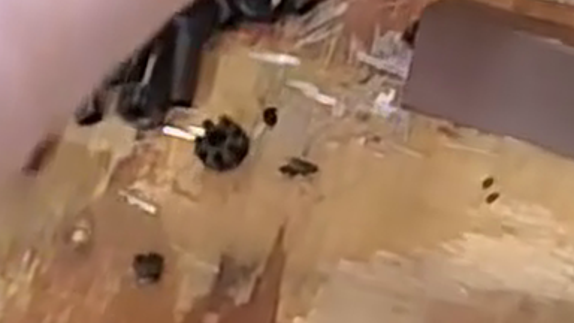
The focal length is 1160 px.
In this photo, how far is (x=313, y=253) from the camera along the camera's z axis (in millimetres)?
412

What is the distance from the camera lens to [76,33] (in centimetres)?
29.2

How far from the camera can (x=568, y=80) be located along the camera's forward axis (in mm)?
409

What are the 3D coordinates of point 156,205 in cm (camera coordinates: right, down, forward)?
(-4.7, 1.6, 42.9)

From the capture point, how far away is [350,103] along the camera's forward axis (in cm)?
43.6

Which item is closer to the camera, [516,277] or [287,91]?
[516,277]

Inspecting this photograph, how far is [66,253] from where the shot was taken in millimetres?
427

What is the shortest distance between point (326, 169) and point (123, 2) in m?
0.14

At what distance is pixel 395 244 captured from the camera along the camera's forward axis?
41.0 cm

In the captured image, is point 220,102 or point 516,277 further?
point 220,102

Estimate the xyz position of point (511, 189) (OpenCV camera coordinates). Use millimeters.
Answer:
(81, 10, 411)

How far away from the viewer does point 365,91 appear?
43.8 centimetres

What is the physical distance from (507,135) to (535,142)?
0.01 meters

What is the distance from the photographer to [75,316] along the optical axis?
0.42m

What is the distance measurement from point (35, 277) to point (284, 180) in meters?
0.09

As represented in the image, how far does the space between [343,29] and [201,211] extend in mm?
91

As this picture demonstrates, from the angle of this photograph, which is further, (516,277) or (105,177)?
(105,177)

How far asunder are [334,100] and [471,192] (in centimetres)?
6.4

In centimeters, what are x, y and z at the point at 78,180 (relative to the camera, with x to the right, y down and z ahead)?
(-7.6, 0.7, 43.9)

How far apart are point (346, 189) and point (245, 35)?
0.260 feet

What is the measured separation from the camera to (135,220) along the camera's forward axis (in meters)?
0.43
